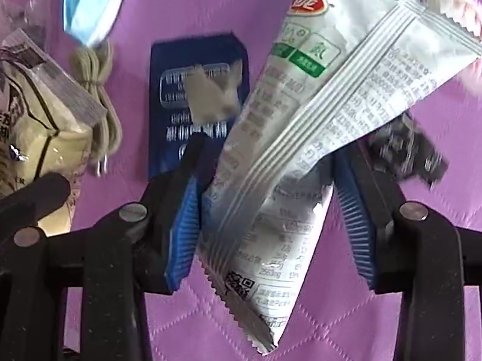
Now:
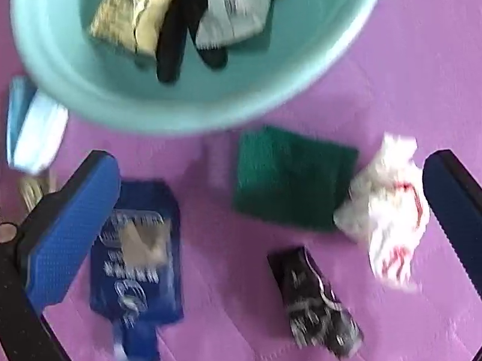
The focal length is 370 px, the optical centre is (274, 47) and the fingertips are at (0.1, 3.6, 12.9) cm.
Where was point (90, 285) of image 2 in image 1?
[148, 157]
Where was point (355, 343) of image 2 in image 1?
[442, 170]
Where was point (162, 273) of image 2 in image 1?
[231, 124]
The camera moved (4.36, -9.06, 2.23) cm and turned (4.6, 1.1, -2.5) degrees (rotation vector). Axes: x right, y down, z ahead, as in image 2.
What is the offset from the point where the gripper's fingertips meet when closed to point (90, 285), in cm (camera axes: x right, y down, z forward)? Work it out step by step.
In image 1: (148, 157)
Lens distortion: too large to triangulate
Depth by eye ≈ 22.0 cm
Right of the camera ≈ -14.5 cm
Down from the camera ≈ 18.9 cm
Offset = (right, down, depth) - fingertips = (-14.5, 18.9, 22.0) - (0.1, 3.6, 12.9) = (-14.6, 15.3, 9.1) cm
If I closed now, would that point be between the fingertips? no
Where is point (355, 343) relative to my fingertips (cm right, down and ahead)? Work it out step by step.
In image 1: (442, 170)
Lens distortion: too large to triangulate
Depth by eye ≈ 17.0 cm
Right of the camera ≈ 5.1 cm
Down from the camera ≈ 18.4 cm
Offset = (right, down, depth) - fingertips = (5.1, 18.4, 17.0) - (0.1, 3.6, 12.9) = (5.0, 14.8, 4.1) cm
If I closed now, would that point be between the fingertips? no
